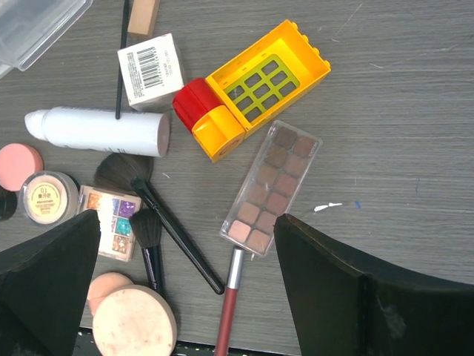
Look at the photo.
1. Taking the gripper as zero, is the nude palette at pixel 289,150's sideways error toward the camera's left or right?
Right.
2. If the image gets a direction arrow showing which way the gripper must move to reach the nude palette, does it point left or right?
Right.
3. After a pan to centre the white bottle at pixel 84,129 that stops halfway, on which side of centre does the white bottle at pixel 84,129 remain, right or left?
Left.
